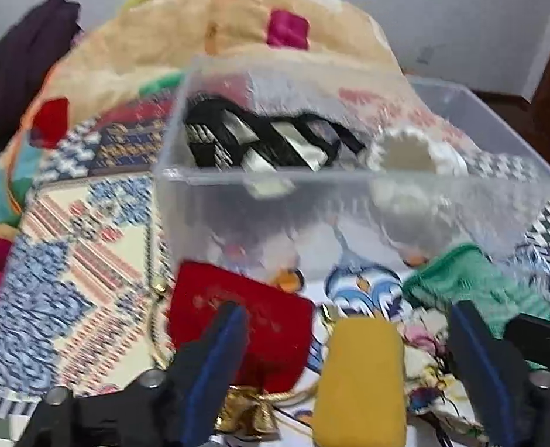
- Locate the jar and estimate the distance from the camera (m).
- I can't tell, because I don't see any jar.
- What's the range from the camera to the yellow soft block?
- 0.126 m
- Between the spot at pixel (x=237, y=83) and the red pouch at pixel (x=278, y=333), what's the distance?
- 0.208 m
- How far do you reckon the spot at pixel (x=279, y=180) is from the spot at pixel (x=449, y=10)?
- 1.808 m
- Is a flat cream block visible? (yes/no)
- no
